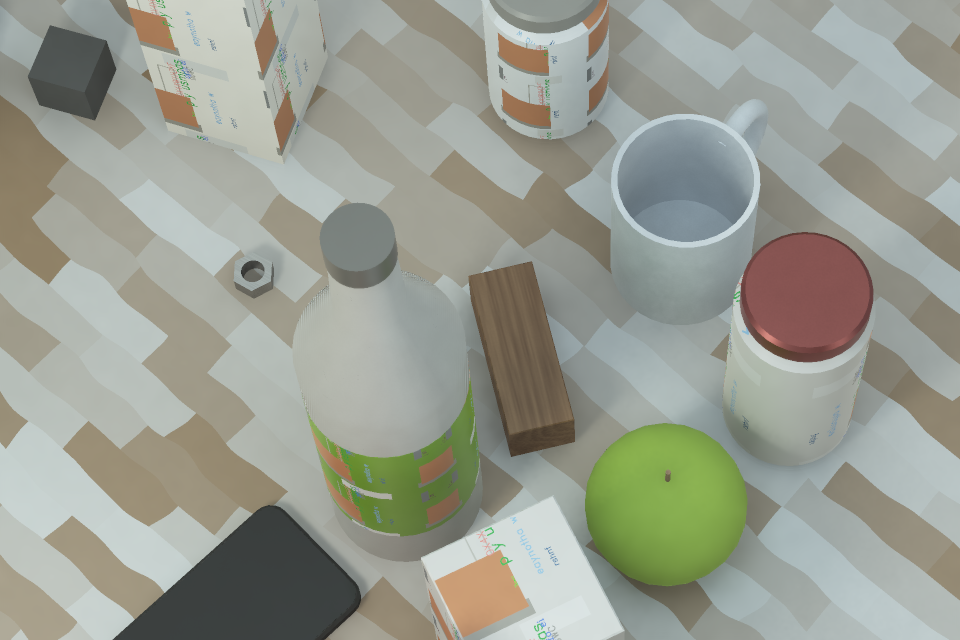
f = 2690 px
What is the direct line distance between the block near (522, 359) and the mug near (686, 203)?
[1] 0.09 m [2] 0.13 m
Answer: [2]
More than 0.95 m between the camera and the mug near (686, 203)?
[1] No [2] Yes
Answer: [2]
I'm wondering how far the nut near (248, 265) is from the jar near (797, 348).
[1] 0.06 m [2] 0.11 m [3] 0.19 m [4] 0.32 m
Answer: [4]
